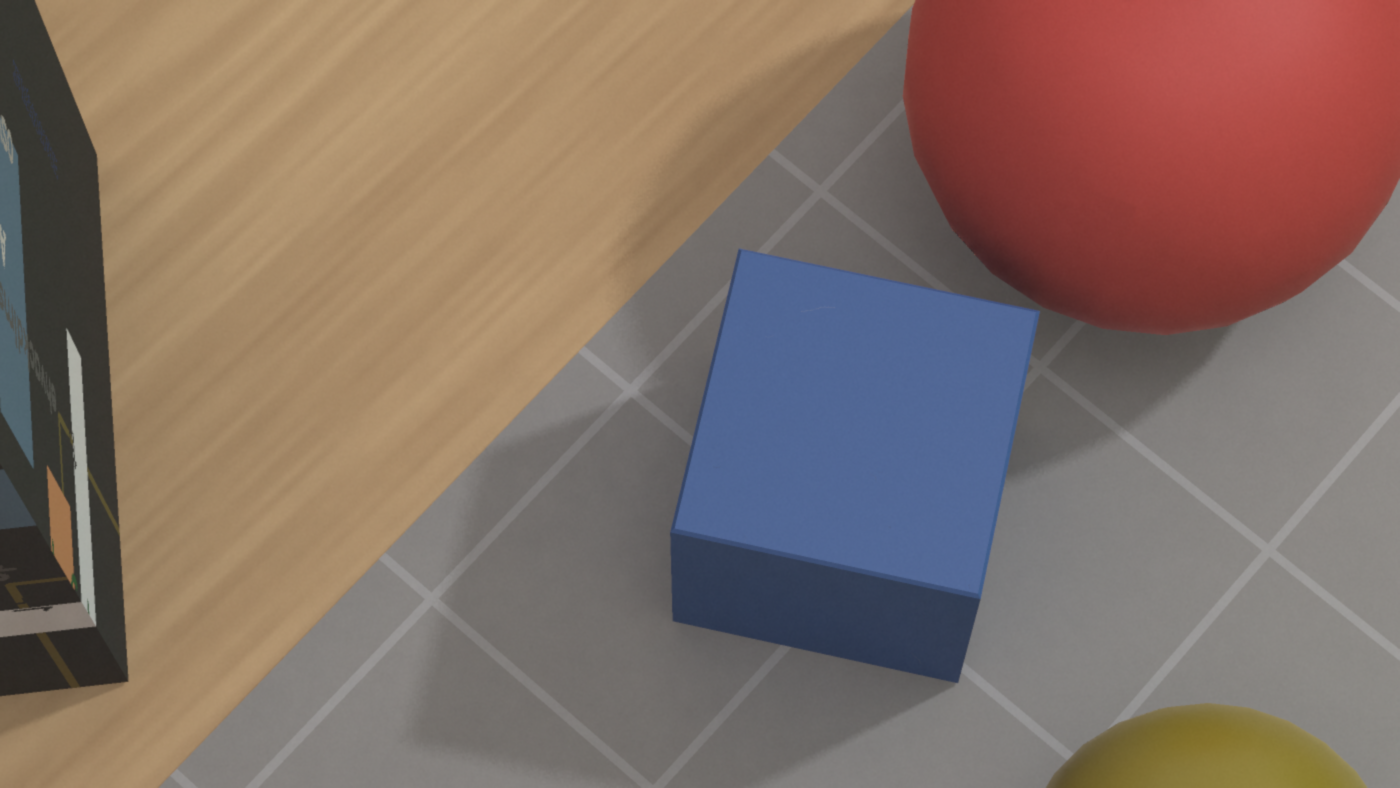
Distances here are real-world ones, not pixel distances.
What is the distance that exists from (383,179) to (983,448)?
12.4 centimetres

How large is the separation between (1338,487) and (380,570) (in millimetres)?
155

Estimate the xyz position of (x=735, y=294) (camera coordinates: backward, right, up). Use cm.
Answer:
(-50.2, 0.5, 1.5)

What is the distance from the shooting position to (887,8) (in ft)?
1.876

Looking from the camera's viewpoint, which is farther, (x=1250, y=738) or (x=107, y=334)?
(x=107, y=334)

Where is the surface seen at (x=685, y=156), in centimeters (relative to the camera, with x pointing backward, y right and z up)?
(-56.2, -0.2, 4.0)

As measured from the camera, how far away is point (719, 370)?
0.498 meters

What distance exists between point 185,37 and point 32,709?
0.392 ft

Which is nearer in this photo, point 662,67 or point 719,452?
point 719,452

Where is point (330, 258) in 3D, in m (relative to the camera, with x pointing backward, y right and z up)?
(-0.556, -0.061, 0.023)

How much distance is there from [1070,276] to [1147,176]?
0.024 meters

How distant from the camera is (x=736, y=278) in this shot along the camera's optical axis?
503 mm

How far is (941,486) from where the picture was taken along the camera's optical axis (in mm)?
492

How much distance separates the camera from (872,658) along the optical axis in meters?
0.526

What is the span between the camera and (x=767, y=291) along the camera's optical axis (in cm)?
50.2

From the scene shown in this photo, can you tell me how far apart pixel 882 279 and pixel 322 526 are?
103 mm

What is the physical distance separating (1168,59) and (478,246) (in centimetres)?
12.8

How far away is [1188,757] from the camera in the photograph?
47.2 centimetres

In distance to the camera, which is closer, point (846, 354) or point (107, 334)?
point (846, 354)

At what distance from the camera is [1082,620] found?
0.533 m

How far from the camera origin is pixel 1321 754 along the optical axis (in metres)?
0.478
